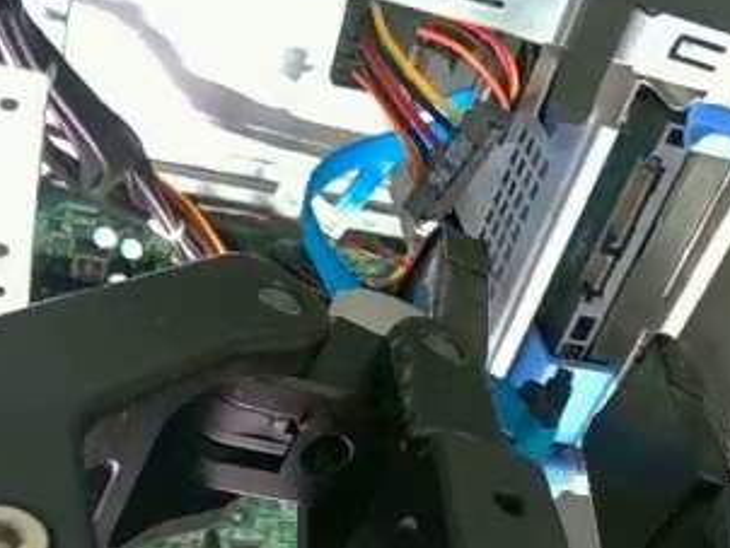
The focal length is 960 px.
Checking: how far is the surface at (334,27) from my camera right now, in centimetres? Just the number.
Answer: 35.5
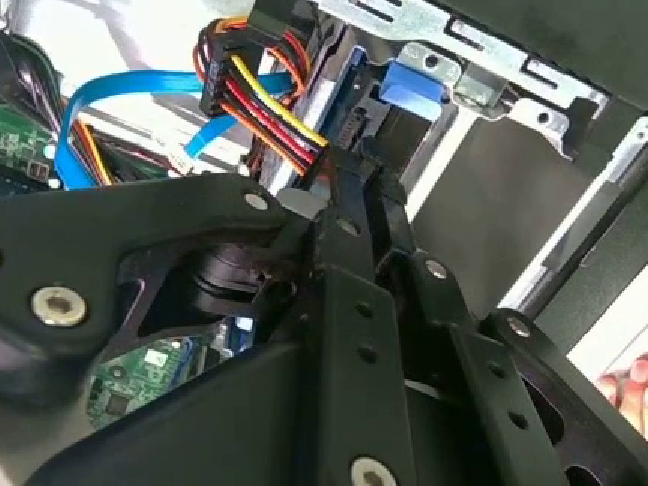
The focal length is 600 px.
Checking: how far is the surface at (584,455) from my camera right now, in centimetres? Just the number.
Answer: 10.4
